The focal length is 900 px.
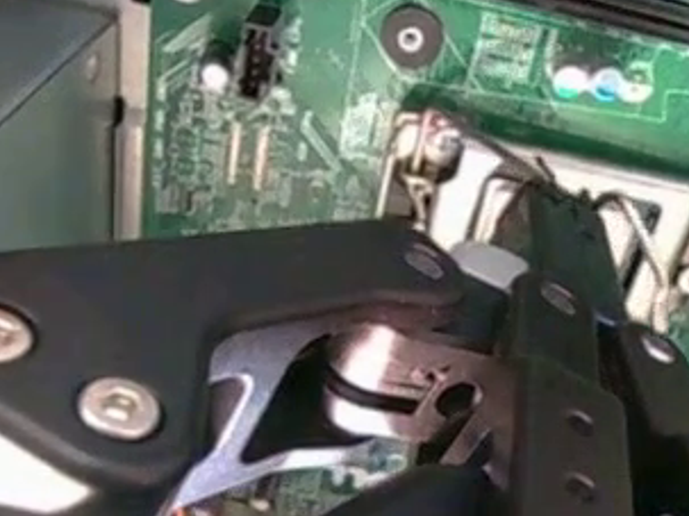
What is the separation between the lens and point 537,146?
18.7 cm

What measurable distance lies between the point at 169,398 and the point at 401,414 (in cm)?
4.3

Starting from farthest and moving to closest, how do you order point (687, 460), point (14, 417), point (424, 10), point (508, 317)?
point (424, 10) > point (508, 317) > point (687, 460) > point (14, 417)

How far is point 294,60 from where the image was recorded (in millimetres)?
185

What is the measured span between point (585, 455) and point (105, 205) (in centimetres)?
15.5

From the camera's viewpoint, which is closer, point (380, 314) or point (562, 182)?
point (380, 314)

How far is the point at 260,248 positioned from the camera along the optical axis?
0.333 feet

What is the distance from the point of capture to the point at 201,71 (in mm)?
176

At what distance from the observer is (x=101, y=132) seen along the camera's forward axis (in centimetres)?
20.3

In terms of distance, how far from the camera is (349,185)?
0.199 m

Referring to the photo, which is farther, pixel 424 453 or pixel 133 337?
pixel 424 453

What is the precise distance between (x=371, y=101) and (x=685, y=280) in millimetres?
80

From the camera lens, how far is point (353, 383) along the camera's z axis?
0.113 meters

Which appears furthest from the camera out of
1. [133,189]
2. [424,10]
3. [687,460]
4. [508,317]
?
[133,189]

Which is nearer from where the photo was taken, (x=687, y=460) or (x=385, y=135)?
(x=687, y=460)

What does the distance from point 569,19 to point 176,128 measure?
84 mm

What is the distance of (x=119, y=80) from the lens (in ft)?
0.667

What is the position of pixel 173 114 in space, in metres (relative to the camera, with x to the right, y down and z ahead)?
(-0.035, -0.030, 0.196)

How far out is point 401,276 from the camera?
0.353 ft

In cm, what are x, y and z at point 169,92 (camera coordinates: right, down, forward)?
(-3.5, -3.4, 19.3)

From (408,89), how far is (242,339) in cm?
10.6

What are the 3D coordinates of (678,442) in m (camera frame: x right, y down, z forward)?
(0.038, 0.021, 0.097)

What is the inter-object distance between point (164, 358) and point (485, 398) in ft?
0.126
